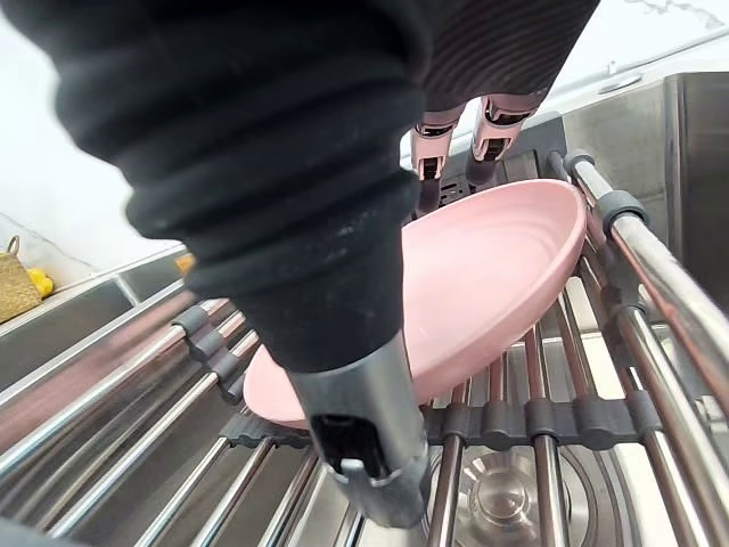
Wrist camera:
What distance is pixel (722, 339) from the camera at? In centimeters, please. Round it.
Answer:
approx. 5 centimeters
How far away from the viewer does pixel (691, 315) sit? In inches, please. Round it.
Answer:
approx. 2 inches
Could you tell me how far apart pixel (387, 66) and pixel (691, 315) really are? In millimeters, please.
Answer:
approx. 63 millimeters
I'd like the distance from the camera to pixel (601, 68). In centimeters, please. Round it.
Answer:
approx. 34 centimeters
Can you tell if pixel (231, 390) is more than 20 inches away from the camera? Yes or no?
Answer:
no
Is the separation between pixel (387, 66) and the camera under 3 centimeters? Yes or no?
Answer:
no
